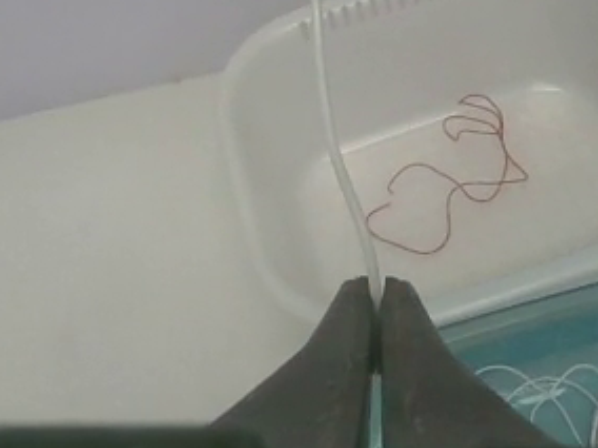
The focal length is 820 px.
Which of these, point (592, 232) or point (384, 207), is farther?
point (384, 207)

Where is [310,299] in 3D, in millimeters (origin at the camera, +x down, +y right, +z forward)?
(47, 8, 535)

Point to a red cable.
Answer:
(447, 181)

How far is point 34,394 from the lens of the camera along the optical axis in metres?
0.712

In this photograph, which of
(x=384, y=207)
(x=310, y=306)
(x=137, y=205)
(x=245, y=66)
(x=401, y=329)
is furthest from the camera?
(x=137, y=205)

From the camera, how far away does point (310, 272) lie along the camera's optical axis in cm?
66.8

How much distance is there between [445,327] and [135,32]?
45.1cm

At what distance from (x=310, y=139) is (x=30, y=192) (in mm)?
292

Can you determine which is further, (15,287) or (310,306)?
(15,287)

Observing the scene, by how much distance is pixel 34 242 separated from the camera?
79.9 cm

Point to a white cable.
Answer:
[316, 30]

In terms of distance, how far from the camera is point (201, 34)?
83.5cm

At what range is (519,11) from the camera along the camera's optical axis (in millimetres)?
728

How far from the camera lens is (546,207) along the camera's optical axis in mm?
704

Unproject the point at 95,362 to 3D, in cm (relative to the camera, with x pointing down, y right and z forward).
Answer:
(11.5, -17.0, 71.6)

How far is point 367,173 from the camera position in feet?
2.470

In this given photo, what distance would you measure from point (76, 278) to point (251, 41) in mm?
277

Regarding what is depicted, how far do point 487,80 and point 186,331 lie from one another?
36.3 centimetres

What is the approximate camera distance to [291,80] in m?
0.702
